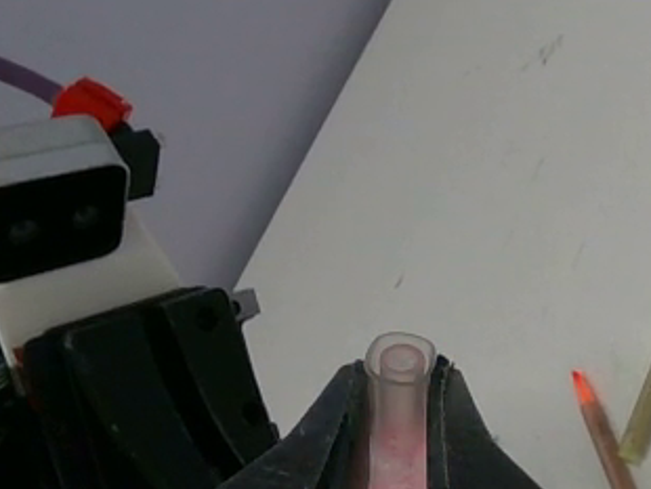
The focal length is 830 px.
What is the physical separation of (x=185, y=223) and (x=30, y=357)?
1.943ft

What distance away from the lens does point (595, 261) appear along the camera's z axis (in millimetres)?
521

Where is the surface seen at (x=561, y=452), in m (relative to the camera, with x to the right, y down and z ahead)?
(0.143, 0.126, 0.483)

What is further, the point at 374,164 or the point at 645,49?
the point at 374,164

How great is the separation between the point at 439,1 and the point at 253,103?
8.16 inches

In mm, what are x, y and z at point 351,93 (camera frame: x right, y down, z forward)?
(27, -149, 829)

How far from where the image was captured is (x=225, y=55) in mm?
811

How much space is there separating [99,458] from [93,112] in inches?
4.20

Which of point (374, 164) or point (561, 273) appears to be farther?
point (374, 164)

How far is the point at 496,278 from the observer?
0.581 m

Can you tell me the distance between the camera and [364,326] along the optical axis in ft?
2.198

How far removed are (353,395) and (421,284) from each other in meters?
0.516

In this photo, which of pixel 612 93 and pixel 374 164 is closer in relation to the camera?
pixel 612 93

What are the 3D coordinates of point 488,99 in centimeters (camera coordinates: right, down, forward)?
(13.3, -11.8, 66.8)

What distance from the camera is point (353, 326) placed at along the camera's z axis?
67.9cm

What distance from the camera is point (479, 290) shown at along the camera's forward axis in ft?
1.933

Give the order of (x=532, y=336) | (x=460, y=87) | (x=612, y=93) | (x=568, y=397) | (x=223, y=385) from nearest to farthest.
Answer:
(x=223, y=385), (x=568, y=397), (x=532, y=336), (x=612, y=93), (x=460, y=87)

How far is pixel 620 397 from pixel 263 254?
43.9 centimetres

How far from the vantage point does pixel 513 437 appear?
0.514m

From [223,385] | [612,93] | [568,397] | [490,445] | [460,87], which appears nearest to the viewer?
[490,445]

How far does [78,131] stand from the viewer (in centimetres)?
25.1

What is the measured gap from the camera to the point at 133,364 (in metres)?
0.247

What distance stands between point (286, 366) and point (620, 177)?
1.100ft
